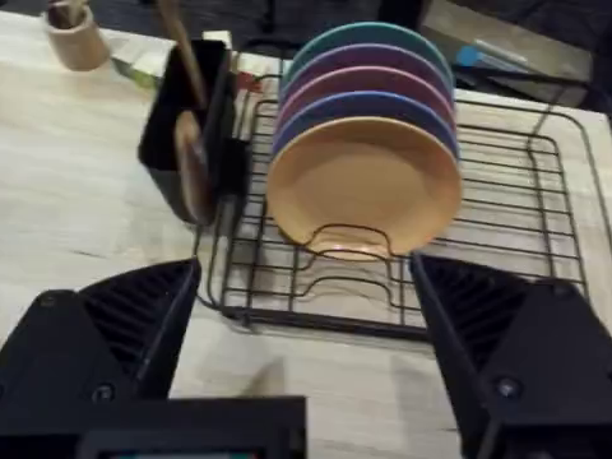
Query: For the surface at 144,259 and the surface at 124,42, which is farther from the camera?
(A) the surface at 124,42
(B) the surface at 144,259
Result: A
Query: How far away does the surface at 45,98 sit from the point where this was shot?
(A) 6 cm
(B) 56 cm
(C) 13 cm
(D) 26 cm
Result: B
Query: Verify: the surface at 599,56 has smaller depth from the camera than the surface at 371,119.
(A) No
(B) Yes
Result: A
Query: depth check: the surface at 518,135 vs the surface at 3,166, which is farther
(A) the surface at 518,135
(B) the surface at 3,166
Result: A
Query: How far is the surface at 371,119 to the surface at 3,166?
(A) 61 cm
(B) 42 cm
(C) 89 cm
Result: B
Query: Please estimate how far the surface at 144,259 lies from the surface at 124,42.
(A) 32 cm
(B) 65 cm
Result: A
